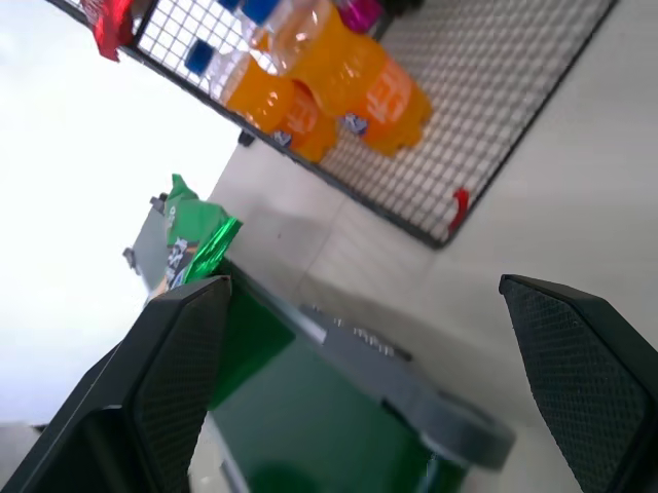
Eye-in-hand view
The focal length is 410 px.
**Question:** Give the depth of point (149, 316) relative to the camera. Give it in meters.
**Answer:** approx. 0.074 m

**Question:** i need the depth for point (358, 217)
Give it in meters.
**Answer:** approx. 0.351 m

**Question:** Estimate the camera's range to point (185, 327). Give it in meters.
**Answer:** approx. 0.075 m

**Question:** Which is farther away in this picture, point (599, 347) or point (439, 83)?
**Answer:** point (439, 83)

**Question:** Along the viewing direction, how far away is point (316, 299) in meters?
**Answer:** approx. 0.348 m

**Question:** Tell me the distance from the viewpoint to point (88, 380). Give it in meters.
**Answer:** approx. 0.063 m

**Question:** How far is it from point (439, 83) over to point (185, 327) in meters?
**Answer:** approx. 0.325 m

